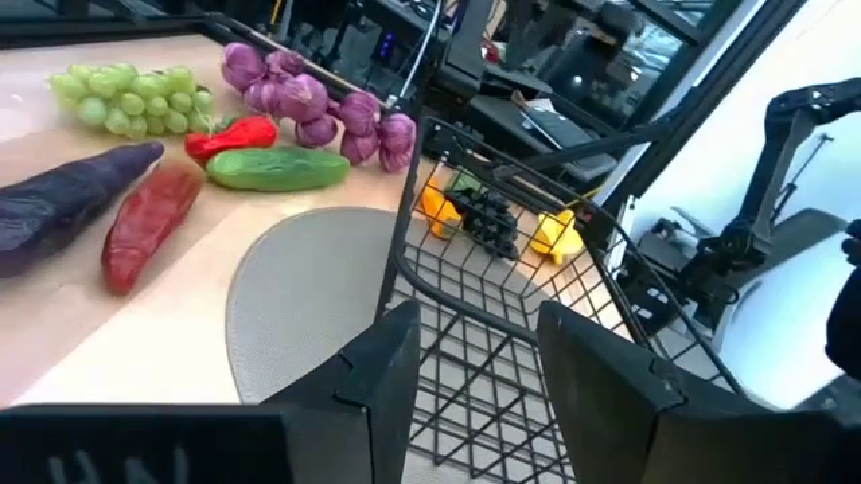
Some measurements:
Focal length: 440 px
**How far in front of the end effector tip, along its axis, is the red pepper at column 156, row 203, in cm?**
The red pepper at column 156, row 203 is 19 cm ahead.

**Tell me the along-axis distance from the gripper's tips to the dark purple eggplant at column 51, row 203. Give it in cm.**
Looks like 14 cm.

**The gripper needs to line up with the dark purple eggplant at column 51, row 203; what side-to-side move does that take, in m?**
Something like 0.23 m left.

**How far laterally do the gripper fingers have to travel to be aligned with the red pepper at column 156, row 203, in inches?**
Close to 8 in left.

